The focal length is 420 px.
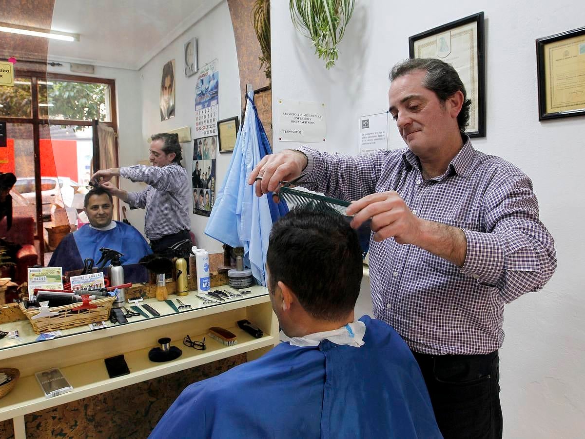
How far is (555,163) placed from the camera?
1.58 m

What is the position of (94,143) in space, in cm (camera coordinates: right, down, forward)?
(-97, -37, 203)

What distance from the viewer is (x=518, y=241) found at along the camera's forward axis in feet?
3.48

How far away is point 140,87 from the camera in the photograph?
2.18 metres

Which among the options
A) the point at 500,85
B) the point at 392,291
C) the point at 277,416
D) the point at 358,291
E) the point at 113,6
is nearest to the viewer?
the point at 277,416

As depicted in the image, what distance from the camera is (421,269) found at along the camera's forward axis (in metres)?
1.30

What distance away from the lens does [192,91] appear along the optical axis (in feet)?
7.86

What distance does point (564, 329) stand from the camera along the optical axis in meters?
1.60

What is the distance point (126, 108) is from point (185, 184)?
50 cm

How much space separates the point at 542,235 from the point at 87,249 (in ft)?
6.29

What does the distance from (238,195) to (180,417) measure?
153 cm

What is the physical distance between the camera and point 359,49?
2.31 m

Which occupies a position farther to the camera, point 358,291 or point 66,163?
point 66,163

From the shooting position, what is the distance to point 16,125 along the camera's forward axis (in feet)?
6.02

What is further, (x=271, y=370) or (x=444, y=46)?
(x=444, y=46)

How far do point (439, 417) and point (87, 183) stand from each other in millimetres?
1799

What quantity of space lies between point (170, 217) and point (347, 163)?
45.1 inches

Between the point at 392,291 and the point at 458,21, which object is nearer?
the point at 392,291

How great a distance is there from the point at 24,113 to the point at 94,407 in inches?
58.4

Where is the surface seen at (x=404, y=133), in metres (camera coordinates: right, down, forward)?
(0.37, -0.28, 1.38)

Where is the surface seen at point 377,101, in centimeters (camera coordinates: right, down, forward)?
(45, -63, 223)

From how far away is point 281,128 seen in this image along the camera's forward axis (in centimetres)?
257

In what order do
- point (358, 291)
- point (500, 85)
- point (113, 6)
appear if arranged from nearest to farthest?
point (358, 291) → point (500, 85) → point (113, 6)
